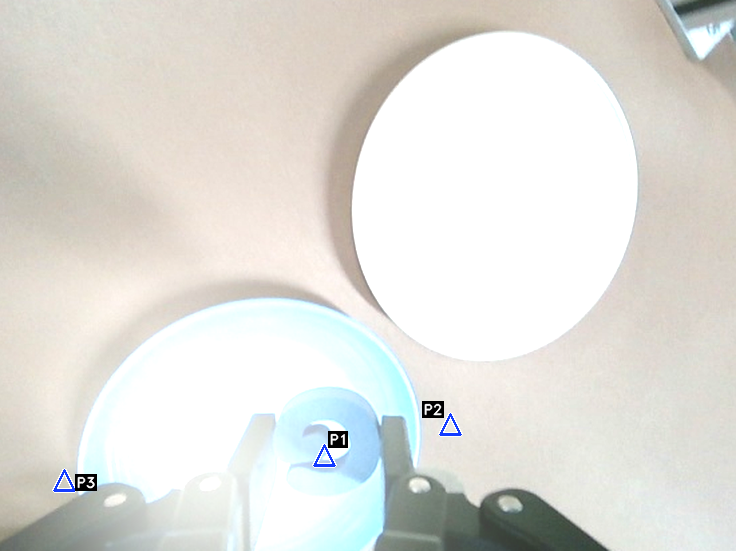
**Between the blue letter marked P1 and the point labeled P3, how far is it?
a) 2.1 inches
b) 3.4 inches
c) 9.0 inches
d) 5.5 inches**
c

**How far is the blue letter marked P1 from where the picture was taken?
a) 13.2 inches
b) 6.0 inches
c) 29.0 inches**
b

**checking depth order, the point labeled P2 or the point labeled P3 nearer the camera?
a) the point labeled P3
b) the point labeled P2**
a

